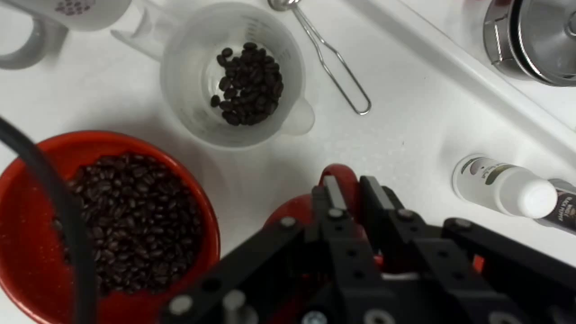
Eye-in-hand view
Q: What's the depth to the handle located at x=340, y=174?
A: About 17.5 cm
Q: What's the distance to the point at x=272, y=15 from the camera position?
A: About 26.3 cm
Q: Estimate the distance that separates the point at x=15, y=23 and the handle located at x=340, y=174.
A: About 27.1 cm
Q: Could you estimate how far the point at x=202, y=305 is from the camera?
A: About 8.3 cm
Q: Measure the straight-line distance from the point at x=457, y=65 to the point at x=202, y=305.
A: About 25.6 cm
Q: Is distance camera to the point at x=117, y=103 smaller than 50 cm? Return a boolean.
A: True
Q: distance from camera to the point at x=15, y=23?
A: About 25.1 cm
Q: How far from the camera would you say the point at x=437, y=62 is?
A: About 26.8 cm
